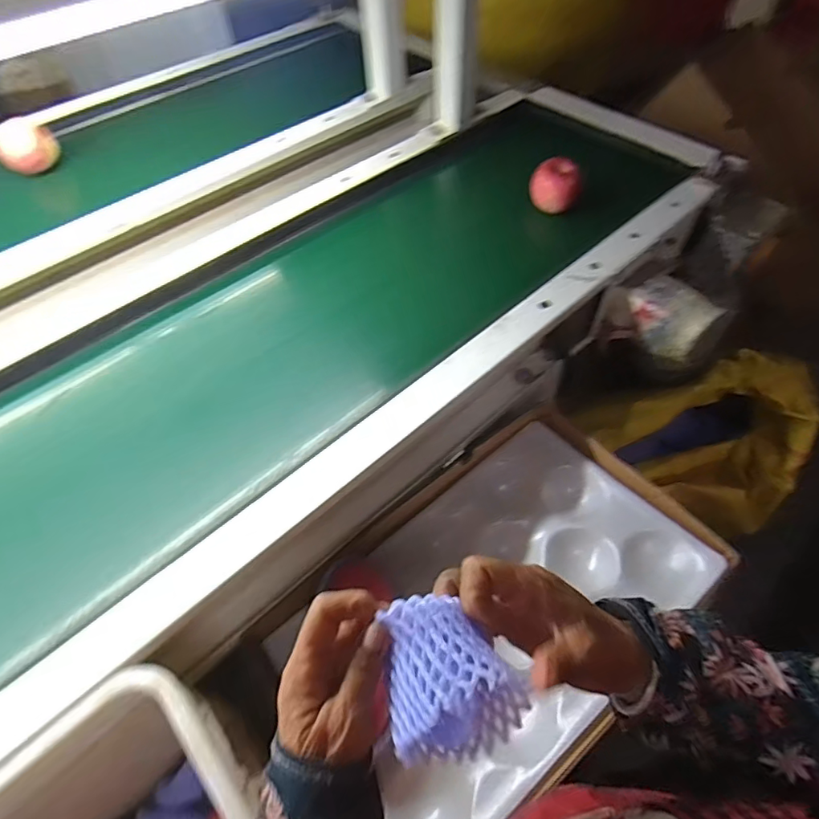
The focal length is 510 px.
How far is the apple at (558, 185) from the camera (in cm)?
80.4
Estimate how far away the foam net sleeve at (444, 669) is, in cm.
26.5
